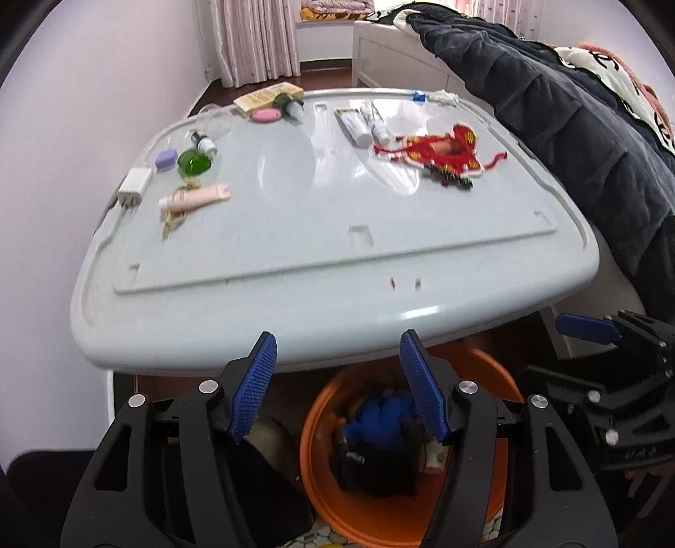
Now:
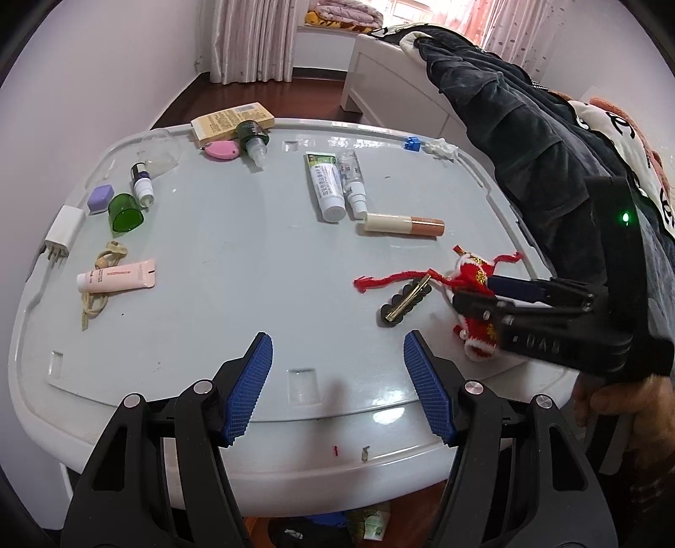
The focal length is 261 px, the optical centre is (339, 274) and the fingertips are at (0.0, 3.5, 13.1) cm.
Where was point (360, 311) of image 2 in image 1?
[394, 192]
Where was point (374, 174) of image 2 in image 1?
[391, 117]
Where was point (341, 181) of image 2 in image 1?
[366, 122]
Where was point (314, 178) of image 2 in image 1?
[345, 121]
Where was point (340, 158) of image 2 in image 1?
[362, 109]
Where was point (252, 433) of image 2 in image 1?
[320, 276]
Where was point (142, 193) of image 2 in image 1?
[207, 148]
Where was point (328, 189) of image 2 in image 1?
[357, 125]
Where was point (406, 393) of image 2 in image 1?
[443, 240]
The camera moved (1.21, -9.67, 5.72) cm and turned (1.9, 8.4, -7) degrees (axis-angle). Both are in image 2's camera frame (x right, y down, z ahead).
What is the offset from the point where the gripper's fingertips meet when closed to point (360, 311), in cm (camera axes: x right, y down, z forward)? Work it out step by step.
Same point in image 1: (394, 192)
Lens distortion: small
Corrected for the turn = (394, 192) rotated by (-1.9, -8.4, 7) degrees = (363, 208)
Disparity in y = 208 − 311 = -103 px
Pixels from centre = 208 − 274 = -66 px
Depth = (focal length × move down − pixels from centre × move ahead) / disparity = (261 × (-9.67) − (-66) × 5.72) / (-103) = (-2523.87 − (-377.52)) / (-103) = -2146.35 / (-103) = 20.8 cm
Right of the camera = (x − centre x) × depth / focal length = (360 − 339) × 20.8 / 261 = 1.7 cm
Down from the camera = (y − centre y) × depth / focal length = (311 − 274) × 20.8 / 261 = 2.9 cm
From the fingertips = (right, down, depth) − fingertips = (1.7, 2.9, 20.8) − (0.0, 3.5, 13.1) = (1.7, -0.6, 7.7) cm
Would the fingertips close on that exact spot? no
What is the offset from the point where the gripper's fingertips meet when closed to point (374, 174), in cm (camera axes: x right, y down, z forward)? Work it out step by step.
Same point in image 1: (391, 117)
Lens distortion: too large to triangulate
Depth ≈ 30.4 cm
Right of the camera ≈ 4.4 cm
Down from the camera ≈ -12.4 cm
From the fingertips = (right, down, depth) − fingertips = (4.4, -12.4, 30.4) − (0.0, 3.5, 13.1) = (4.4, -15.9, 17.3) cm
Would the fingertips close on that exact spot? no
